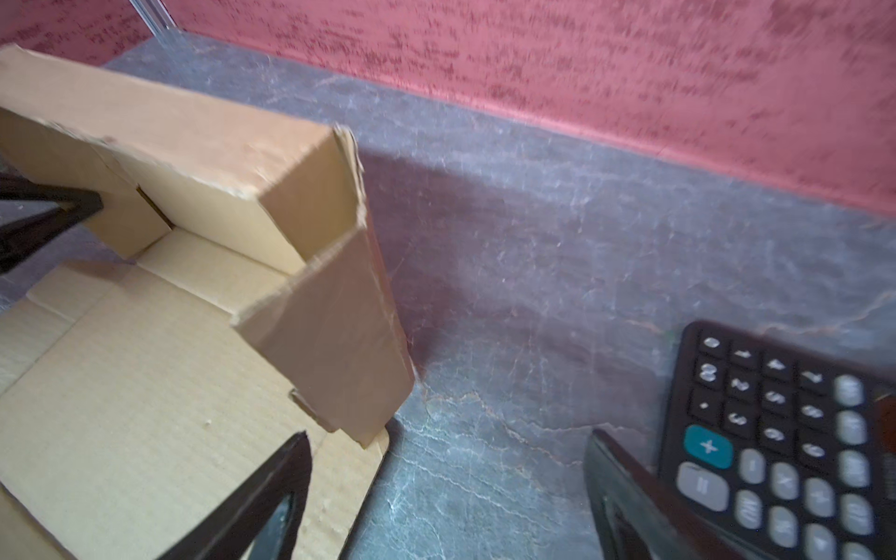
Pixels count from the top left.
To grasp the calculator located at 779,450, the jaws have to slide right.
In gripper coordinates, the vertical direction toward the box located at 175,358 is down.
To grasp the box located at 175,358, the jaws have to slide left.
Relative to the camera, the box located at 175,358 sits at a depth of 25.9 cm.
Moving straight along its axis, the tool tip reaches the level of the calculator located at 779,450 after 5.3 cm.
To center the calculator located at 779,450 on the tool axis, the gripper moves 19.3 cm right and 7.7 cm down.
